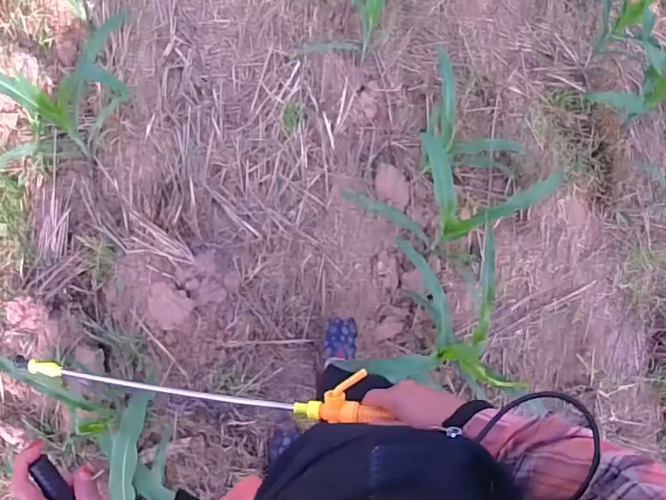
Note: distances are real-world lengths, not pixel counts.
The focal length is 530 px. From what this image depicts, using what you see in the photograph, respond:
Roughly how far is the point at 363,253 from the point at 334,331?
20.9 centimetres

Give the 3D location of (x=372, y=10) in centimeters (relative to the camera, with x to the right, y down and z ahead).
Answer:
(9.8, -59.2, 121.9)

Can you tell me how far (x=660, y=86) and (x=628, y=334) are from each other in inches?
26.43

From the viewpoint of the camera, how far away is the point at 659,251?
1292 mm

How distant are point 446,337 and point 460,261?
0.916 ft

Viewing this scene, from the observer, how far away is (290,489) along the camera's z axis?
36.5 centimetres

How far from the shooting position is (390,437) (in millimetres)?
383

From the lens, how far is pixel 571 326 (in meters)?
1.234

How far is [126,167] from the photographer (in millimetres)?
1185

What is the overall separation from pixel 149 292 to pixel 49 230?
0.294 meters

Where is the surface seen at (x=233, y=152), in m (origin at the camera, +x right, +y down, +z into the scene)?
(-0.242, -0.237, 1.262)

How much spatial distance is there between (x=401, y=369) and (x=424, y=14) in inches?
37.19

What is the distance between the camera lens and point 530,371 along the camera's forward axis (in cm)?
124.0

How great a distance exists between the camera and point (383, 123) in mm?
1370

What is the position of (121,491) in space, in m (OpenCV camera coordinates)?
(-0.346, 0.390, 0.753)

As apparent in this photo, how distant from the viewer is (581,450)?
0.358 metres

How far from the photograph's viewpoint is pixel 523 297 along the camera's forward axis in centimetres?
127.9
